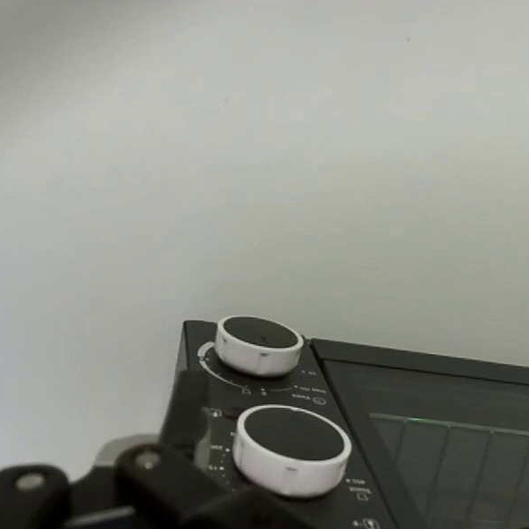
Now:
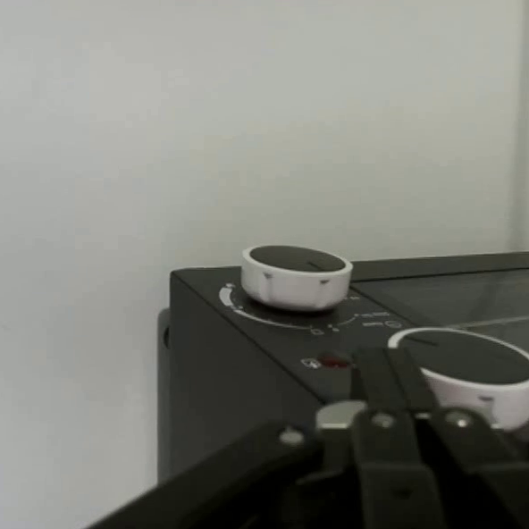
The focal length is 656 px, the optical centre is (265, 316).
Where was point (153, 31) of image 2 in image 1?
[210, 138]
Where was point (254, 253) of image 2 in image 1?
[229, 320]
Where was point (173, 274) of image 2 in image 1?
[185, 323]
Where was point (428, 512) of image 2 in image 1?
on the gripper
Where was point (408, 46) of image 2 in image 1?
[443, 168]
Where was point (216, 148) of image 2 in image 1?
[248, 231]
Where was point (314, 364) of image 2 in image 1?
[217, 413]
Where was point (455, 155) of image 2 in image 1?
[481, 267]
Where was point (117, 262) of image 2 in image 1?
[153, 304]
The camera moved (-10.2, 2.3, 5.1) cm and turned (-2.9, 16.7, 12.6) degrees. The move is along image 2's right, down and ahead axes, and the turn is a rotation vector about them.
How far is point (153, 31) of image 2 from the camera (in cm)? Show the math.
Same point in image 1: (210, 138)
Lens distortion: small
Corrected for the turn = (210, 138) rotated by (2.9, -16.7, -12.6) degrees = (-41, 126)
Disparity in x = -41 - 153 = -194 px
Pixels from centre = -41 - 265 = -306 px
Depth = (focal length × move right - pixels from centre × move ahead) / disparity = (656 × (-10.2) - (-306) × 5.1) / (-194) = (-6691.2 - (-1560.6)) / (-194) = -5130.6 / (-194) = 26.4 cm
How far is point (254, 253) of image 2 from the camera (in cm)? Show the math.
Same point in image 1: (229, 320)
Lens distortion: small
Corrected for the turn = (229, 320) rotated by (2.9, -16.7, -12.6) degrees = (28, 316)
Disparity in x = 28 - 254 = -226 px
Pixels from centre = 28 - 265 = -237 px
Depth = (focal length × move right - pixels from centre × move ahead) / disparity = (656 × (-10.2) - (-237) × 5.1) / (-226) = (-6691.2 - (-1208.7)) / (-226) = -5482.5 / (-226) = 24.3 cm
